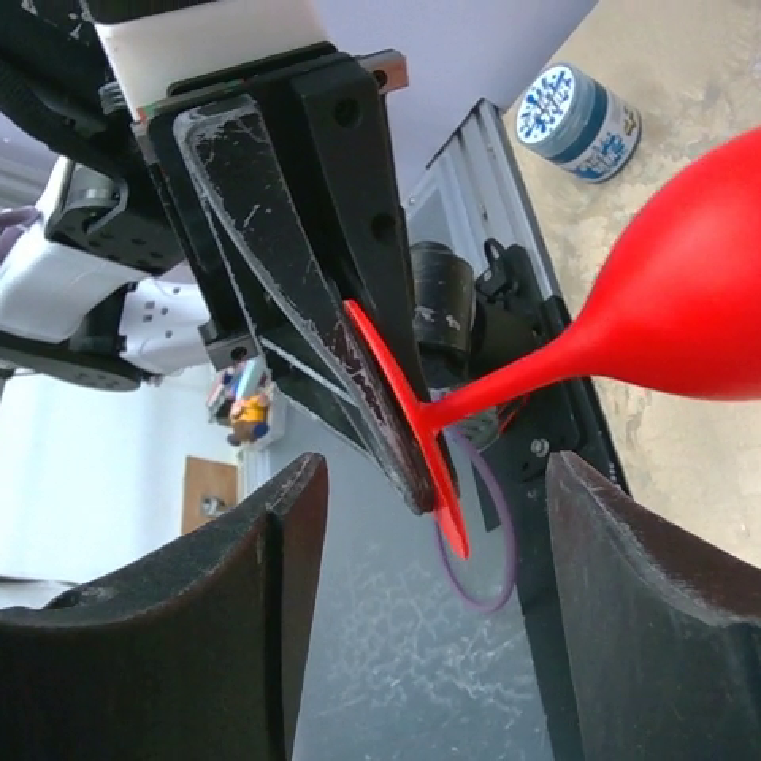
- you're the gripper. is the blue-lidded tin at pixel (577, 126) less than 0.2 m from your fingertips?
A. Yes
B. No
- B. No
